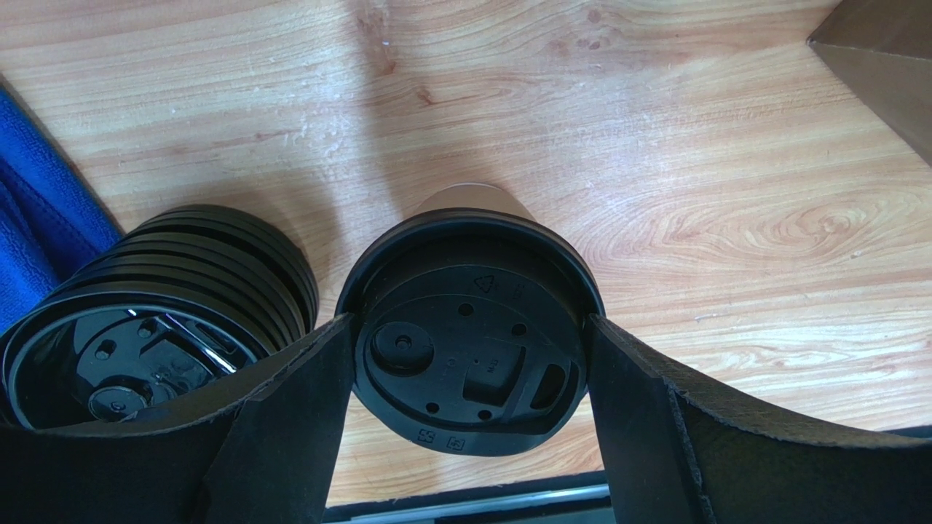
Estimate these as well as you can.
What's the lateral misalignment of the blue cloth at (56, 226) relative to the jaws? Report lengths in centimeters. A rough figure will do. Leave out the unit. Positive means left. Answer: +19
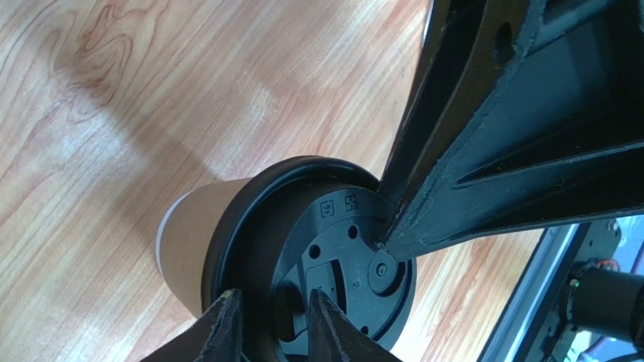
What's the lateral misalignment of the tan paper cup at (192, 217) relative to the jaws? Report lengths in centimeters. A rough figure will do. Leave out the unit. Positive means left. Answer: +3
